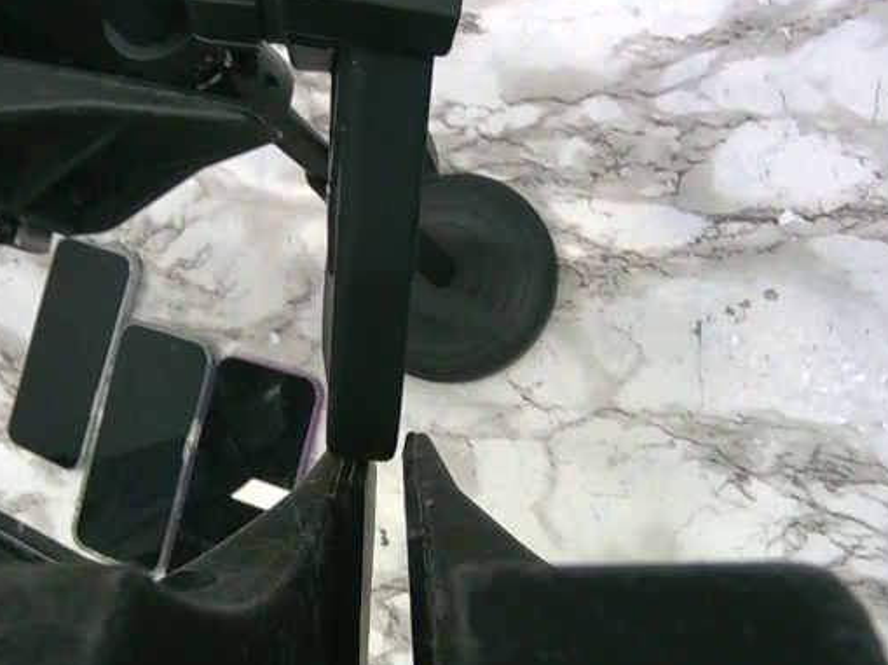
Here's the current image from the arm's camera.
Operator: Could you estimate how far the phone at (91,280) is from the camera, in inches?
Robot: That's 17.6 inches.
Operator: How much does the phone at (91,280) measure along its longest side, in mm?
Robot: It's 145 millimeters long.
